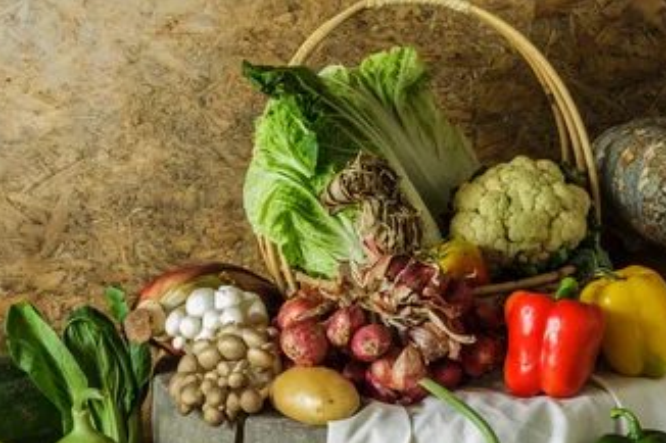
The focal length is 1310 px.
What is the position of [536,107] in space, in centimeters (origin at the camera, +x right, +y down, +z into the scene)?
(72, -40, 461)

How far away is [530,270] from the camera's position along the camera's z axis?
3.72 metres

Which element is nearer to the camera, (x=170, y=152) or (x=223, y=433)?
(x=223, y=433)

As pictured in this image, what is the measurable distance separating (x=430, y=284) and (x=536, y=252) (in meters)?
0.71

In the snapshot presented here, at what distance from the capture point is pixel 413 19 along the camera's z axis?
4527mm

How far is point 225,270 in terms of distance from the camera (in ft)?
12.5

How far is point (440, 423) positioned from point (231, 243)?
1817 millimetres

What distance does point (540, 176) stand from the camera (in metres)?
3.75

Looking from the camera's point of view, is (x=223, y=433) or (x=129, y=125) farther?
(x=129, y=125)

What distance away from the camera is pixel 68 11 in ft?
14.7

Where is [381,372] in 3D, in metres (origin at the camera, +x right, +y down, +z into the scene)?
(0.11, 0.36, 3.08)

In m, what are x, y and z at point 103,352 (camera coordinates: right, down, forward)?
(-0.61, 0.35, 3.52)

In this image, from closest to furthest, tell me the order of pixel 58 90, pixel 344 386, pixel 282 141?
pixel 344 386 < pixel 282 141 < pixel 58 90

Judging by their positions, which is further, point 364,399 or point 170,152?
point 170,152

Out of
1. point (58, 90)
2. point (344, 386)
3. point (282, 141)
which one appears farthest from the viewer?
point (58, 90)

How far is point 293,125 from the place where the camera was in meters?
3.67

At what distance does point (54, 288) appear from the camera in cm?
471

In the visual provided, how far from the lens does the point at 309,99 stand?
3.65 metres

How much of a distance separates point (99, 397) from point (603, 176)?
1.66 metres

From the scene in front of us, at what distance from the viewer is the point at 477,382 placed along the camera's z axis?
3.27 metres

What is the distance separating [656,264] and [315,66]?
1394 millimetres

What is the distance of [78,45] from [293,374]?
1858mm

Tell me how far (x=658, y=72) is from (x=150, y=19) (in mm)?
1766
